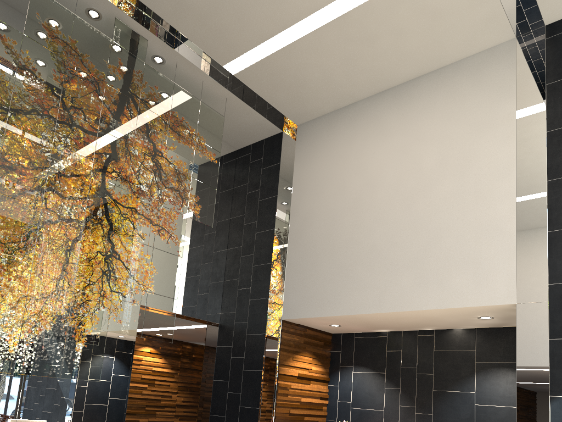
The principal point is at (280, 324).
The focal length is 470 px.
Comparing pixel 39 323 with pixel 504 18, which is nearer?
pixel 39 323

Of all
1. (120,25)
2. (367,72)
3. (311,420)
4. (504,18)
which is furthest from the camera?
(311,420)

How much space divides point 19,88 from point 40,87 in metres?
0.23

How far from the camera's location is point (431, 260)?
5.64 metres

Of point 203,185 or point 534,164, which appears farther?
point 203,185

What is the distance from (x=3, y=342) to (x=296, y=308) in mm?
3733

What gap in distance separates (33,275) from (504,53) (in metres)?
5.79

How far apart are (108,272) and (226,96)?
337 centimetres

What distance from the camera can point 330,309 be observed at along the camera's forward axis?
648 cm

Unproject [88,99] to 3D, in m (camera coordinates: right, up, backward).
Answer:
(-2.16, 2.52, -5.30)

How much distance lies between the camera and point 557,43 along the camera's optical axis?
5137 millimetres

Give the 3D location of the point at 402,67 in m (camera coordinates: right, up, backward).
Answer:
(1.56, 3.30, -6.07)

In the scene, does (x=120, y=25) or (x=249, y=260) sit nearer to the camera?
(x=120, y=25)

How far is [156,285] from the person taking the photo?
5877mm

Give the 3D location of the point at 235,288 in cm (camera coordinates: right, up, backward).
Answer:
(-75, 59, -780)

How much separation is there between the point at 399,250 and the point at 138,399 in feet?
21.5

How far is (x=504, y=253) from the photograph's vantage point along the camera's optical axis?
511 centimetres

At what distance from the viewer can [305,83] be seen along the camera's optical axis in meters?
6.53

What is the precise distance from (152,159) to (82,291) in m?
1.95

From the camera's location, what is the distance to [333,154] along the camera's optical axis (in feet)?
22.7

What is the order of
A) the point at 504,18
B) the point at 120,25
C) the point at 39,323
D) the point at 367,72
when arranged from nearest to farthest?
the point at 39,323, the point at 504,18, the point at 120,25, the point at 367,72

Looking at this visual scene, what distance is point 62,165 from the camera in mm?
5046

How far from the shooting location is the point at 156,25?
5.71m
